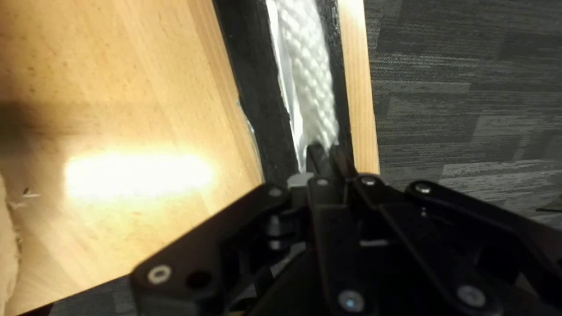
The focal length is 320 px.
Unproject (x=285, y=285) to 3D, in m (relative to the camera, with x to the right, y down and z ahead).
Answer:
(0.000, 0.034, 0.083)

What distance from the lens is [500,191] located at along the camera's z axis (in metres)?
1.598

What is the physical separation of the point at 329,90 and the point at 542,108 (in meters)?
1.714

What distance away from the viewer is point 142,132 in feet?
0.774

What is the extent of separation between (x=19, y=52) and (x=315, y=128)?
0.605ft

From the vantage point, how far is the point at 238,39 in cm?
17.5

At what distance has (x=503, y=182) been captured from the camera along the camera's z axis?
62.02 inches

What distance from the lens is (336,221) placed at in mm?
100

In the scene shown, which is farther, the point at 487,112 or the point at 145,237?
the point at 487,112

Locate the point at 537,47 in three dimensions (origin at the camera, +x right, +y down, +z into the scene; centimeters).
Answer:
(101.5, -42.8, 128.3)

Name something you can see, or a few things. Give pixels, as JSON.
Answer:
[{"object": "rope", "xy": [309, 66]}]

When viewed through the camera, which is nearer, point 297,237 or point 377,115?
point 297,237

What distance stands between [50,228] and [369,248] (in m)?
0.258

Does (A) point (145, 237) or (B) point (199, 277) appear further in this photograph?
(A) point (145, 237)

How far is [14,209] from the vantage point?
0.770ft

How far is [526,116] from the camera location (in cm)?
143.1

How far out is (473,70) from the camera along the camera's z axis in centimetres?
124.7

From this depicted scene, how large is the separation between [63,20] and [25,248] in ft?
0.582
